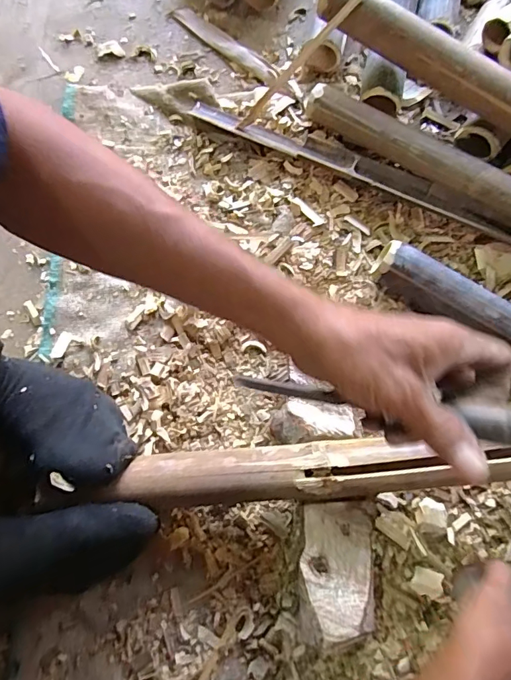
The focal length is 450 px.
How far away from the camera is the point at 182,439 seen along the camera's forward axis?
537 millimetres

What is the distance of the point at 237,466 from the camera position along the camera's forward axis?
0.46m

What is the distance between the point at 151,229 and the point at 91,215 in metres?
0.04

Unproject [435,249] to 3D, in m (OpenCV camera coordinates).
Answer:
(0.232, -0.122, 0.565)

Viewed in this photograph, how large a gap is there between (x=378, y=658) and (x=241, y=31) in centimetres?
80.8

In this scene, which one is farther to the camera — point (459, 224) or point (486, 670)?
point (459, 224)

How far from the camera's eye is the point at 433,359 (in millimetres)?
278

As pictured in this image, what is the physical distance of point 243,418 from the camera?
543 mm

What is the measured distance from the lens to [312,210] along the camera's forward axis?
56.1 cm

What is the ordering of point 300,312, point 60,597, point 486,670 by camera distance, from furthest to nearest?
point 60,597 > point 486,670 > point 300,312

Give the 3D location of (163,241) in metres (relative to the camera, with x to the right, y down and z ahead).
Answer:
(-0.056, -0.062, 0.268)

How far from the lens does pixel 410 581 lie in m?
0.52

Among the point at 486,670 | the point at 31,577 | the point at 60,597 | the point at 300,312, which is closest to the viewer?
the point at 300,312

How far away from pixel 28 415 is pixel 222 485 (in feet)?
0.68

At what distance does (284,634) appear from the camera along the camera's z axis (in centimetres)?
50.2

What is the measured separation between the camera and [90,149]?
26.1 centimetres

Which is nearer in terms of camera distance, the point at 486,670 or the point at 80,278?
the point at 486,670

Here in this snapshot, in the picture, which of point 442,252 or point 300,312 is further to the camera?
point 442,252

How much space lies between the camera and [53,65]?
59.5cm

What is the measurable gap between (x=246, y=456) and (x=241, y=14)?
616 millimetres

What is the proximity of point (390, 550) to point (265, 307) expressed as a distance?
1.229 feet

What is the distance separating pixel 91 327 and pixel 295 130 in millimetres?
367

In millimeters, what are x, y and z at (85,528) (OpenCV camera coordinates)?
(-160, 171, 448)
